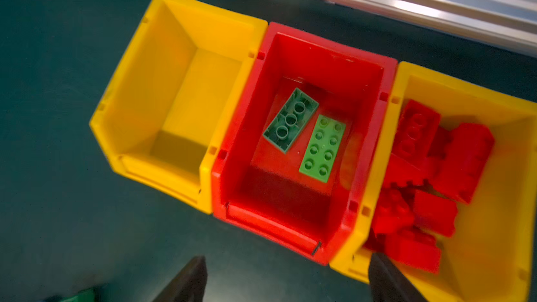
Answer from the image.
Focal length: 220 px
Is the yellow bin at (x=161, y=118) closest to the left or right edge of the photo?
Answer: left
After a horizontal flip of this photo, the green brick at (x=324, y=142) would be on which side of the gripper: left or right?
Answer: left
